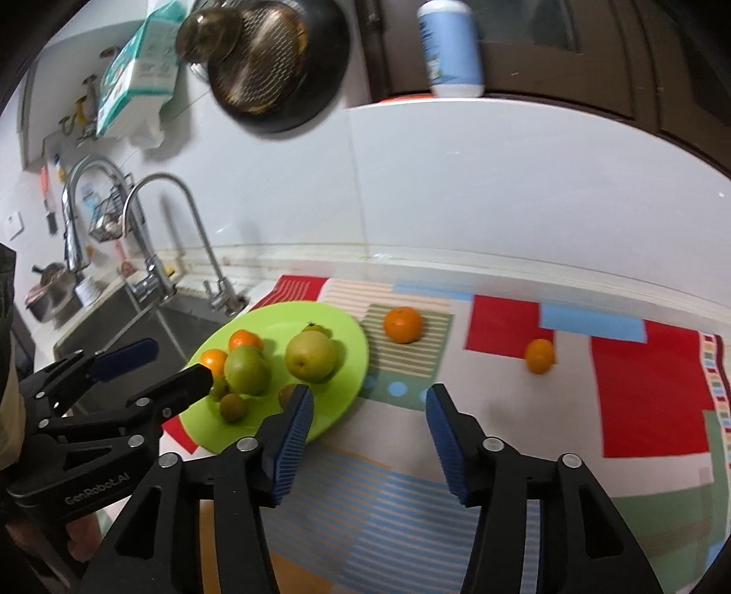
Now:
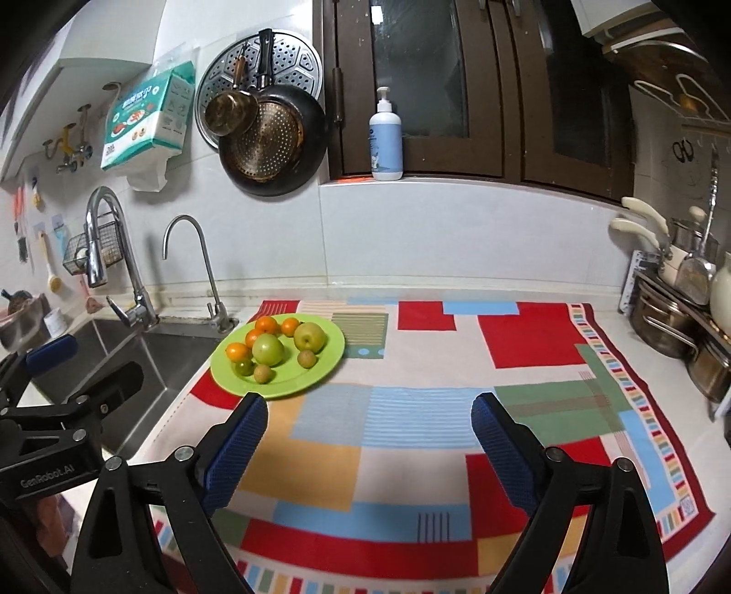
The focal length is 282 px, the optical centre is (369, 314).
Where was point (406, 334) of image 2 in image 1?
[474, 360]
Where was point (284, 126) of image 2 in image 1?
[279, 31]
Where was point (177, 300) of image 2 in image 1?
[196, 267]
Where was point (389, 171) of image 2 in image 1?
[458, 82]
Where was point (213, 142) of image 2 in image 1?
[204, 76]
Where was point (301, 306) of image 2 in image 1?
[328, 289]
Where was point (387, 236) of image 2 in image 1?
[459, 188]
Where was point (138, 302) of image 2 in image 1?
[151, 272]
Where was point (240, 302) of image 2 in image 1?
[258, 273]
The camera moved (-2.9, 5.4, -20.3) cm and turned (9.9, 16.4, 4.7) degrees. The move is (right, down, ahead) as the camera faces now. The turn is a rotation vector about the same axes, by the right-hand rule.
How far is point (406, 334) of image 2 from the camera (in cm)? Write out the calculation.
Same point in image 1: (474, 360)
Lens distortion: small
Corrected for the turn = (474, 360) rotated by (-9.9, -16.4, -4.7) degrees = (396, 402)
Parallax in y = 402 − 334 = 68 px
Pixels from centre = 402 − 314 = 88 px
Depth = (focal length × move down − pixels from centre × move ahead) ÷ parallax = (282 × 5.4 − 88 × (-20.3)) ÷ 68 = (1522.8 − (-1786.4)) ÷ 68 = 3309.2 ÷ 68 = 48.7 cm
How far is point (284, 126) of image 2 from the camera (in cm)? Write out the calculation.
Same point in image 1: (279, 31)
Lens distortion: too large to triangulate
Estimated depth ≈ 39.0 cm
